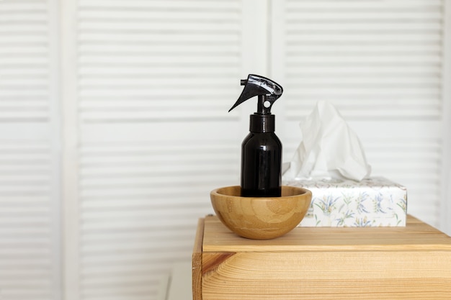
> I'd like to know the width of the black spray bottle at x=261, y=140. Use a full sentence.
A gripper closing on the black spray bottle at x=261, y=140 needs an opening of about 0.050m.
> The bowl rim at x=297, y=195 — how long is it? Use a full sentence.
Physically, the bowl rim at x=297, y=195 is about 0.136m in length.
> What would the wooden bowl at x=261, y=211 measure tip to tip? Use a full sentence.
From one end to the other, the wooden bowl at x=261, y=211 is roughly 0.117m.
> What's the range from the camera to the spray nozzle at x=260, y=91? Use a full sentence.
In camera coordinates, the spray nozzle at x=260, y=91 has a depth of 0.968m.
